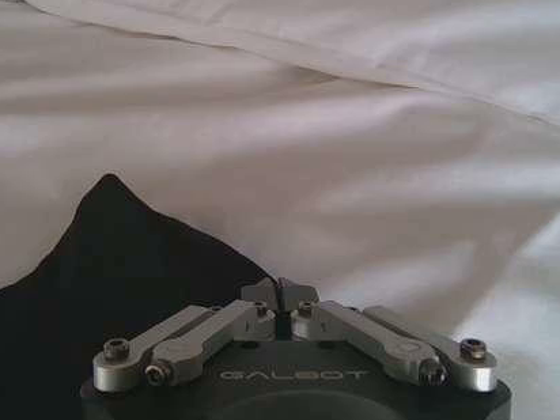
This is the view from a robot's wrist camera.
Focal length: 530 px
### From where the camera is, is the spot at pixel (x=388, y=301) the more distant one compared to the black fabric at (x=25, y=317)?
No

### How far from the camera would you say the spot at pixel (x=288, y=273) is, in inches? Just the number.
10

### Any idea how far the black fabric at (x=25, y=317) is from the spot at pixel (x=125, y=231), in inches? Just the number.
3

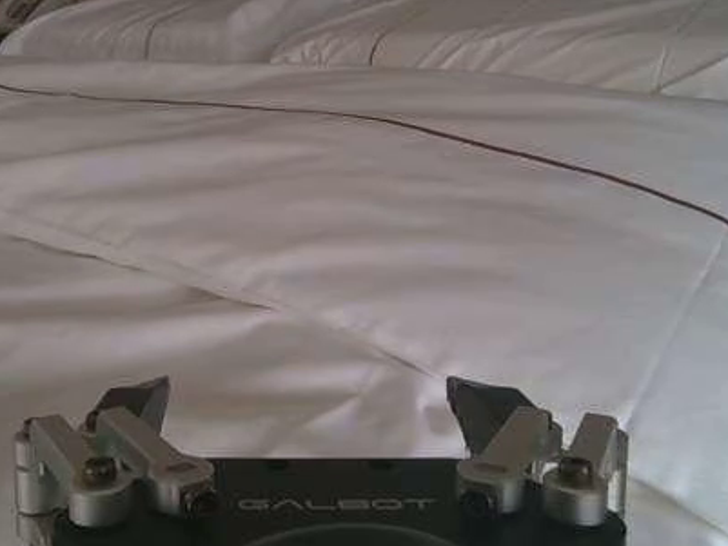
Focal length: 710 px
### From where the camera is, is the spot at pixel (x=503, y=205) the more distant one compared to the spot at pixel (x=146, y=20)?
No

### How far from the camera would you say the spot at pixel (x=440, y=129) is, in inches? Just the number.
21

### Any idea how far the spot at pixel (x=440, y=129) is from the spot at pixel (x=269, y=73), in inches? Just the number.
9

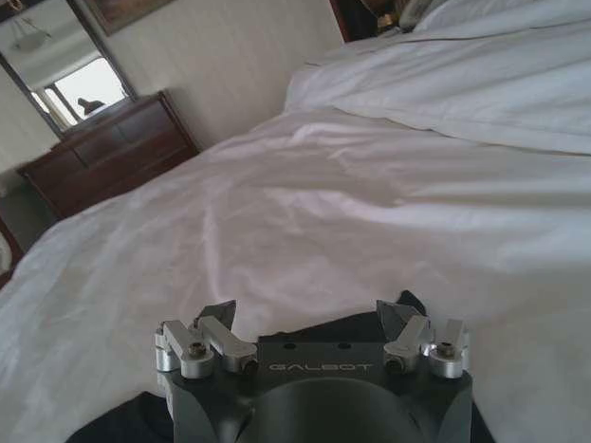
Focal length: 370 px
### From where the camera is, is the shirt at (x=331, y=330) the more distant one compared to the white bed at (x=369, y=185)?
No

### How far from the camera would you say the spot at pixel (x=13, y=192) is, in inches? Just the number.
98

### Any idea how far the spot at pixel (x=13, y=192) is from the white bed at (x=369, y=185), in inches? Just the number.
110

